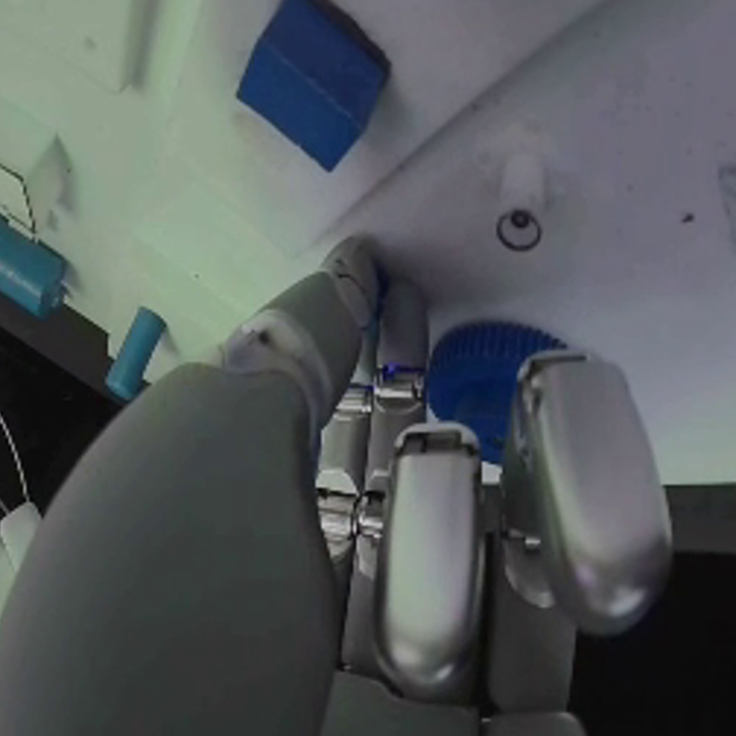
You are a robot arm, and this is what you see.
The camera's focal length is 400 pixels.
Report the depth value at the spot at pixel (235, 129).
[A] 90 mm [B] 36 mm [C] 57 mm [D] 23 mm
[A]
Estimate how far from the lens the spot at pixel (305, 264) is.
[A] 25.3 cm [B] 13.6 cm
[B]
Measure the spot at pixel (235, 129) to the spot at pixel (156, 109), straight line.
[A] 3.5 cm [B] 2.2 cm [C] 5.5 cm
[A]
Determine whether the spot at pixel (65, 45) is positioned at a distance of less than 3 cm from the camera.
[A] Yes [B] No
[B]
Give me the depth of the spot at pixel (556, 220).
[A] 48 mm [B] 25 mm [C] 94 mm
[C]
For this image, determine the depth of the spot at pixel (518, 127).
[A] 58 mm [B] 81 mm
[B]
